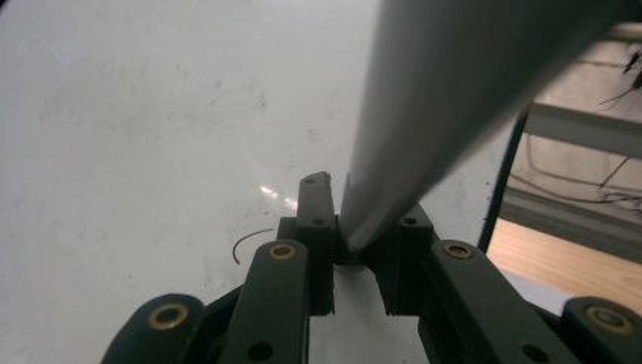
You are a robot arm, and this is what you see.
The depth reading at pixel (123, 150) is 17.2 centimeters.
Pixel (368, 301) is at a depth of 9.0 centimeters.
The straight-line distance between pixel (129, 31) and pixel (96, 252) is 14.0 centimeters.
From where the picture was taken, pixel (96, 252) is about 15.5 centimeters away.
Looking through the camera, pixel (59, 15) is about 24.1 centimeters away.
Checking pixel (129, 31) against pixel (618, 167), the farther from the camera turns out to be pixel (618, 167).
